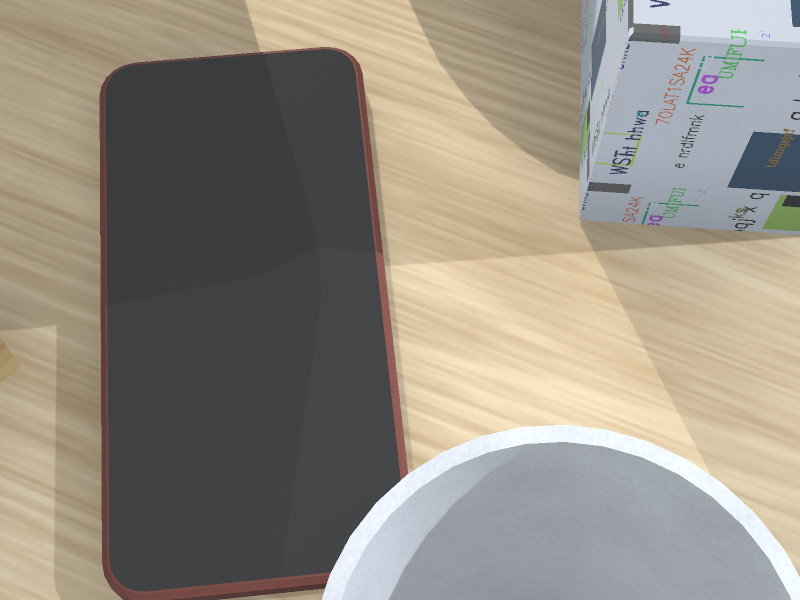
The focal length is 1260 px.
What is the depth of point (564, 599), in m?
0.27
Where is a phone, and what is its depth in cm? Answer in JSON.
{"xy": [240, 324], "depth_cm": 30.9}
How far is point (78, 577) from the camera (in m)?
0.29
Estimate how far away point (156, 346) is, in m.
0.31
